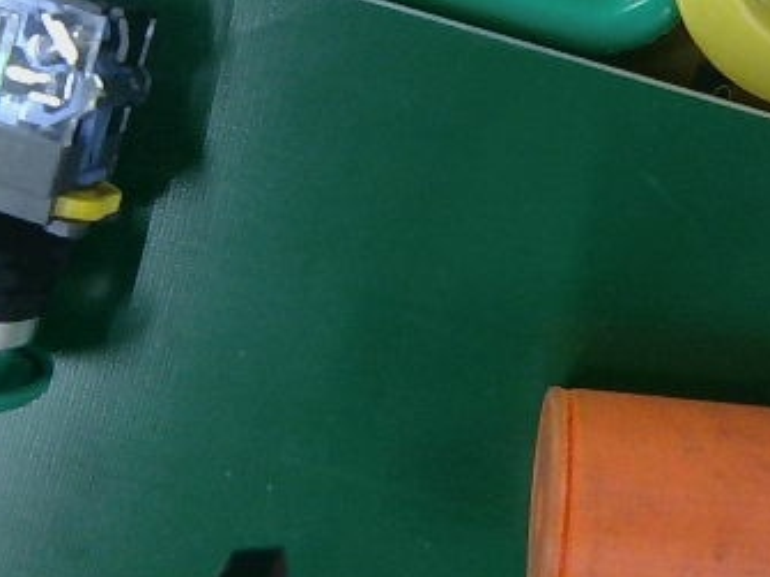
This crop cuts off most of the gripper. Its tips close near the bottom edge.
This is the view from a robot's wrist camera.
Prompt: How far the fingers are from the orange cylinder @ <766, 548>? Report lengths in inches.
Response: 1.3 in.

